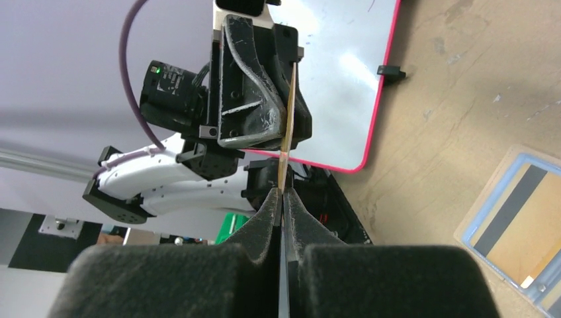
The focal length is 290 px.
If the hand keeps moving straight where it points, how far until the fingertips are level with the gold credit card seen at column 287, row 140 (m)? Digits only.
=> 0.029
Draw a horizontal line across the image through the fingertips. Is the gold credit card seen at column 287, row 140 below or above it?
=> above
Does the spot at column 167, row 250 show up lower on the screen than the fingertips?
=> yes
